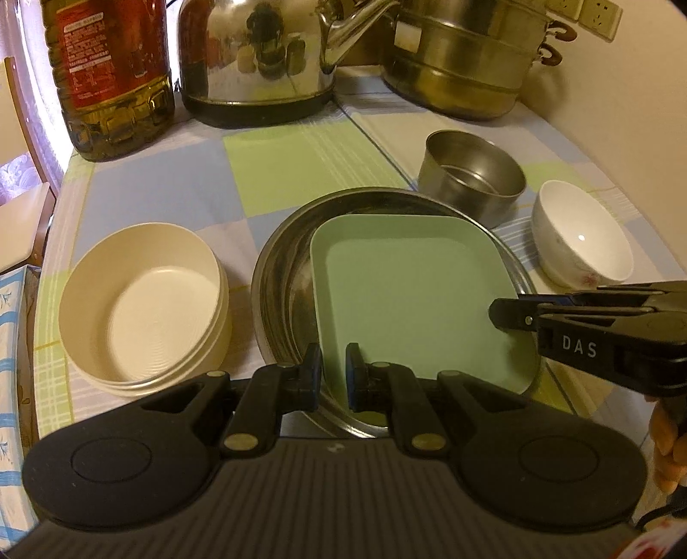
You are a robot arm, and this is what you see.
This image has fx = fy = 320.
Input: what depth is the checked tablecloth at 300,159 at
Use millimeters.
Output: 336 mm
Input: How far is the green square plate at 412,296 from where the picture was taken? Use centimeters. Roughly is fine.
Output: 20 cm
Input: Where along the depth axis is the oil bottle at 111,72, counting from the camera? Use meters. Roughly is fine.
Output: 0.23 m
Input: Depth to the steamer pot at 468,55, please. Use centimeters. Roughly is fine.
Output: 35 cm
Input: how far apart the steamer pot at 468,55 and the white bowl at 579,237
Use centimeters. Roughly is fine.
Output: 29 cm
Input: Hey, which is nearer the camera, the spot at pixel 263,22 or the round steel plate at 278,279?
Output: the round steel plate at 278,279
